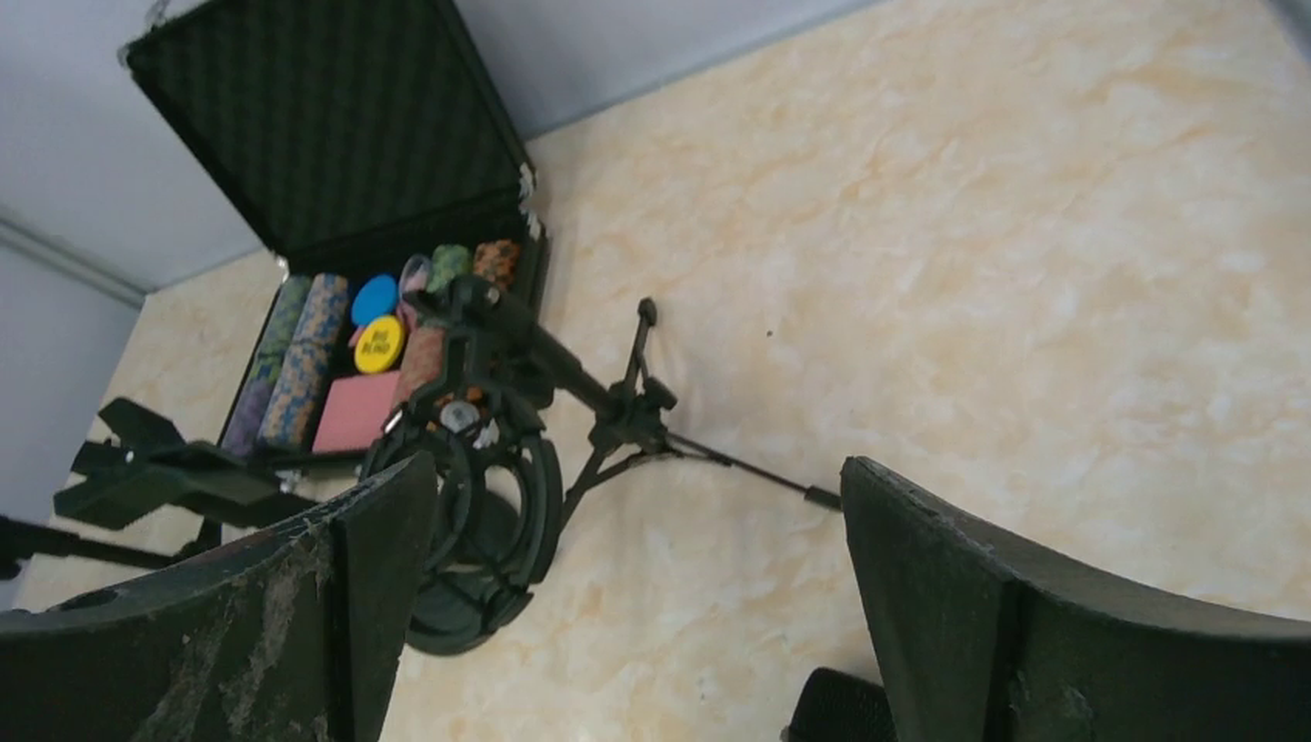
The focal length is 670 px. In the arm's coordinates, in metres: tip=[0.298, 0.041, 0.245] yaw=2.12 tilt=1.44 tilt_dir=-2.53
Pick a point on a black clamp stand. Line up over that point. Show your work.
Black clamp stand: at (466, 568)
Where the gripper would land: (849, 644)
Offset right in the picture ≈ -0.098 m
Offset up in the picture ≈ 0.006 m
Picture right, in the arm's axes = (cos(yaw), sin(yaw)) = (cos(2.12), sin(2.12)) = (-0.522, 0.853)
Picture up, in the arm's axes = (-sin(yaw), cos(yaw)) = (-0.853, -0.522)
Move = offset right · picture right + offset up · picture up = -0.098 · (-0.522, 0.853) + 0.006 · (-0.853, -0.522) = (0.046, -0.087) m
Target = tip + move = (0.298, 0.041) + (0.046, -0.087) = (0.344, -0.046) m
Length of the move = √(0.046² + (-0.087)²) = 0.098 m
Lined up before moving (within 0.02 m)? 0.098 ≥ 0.02, so no
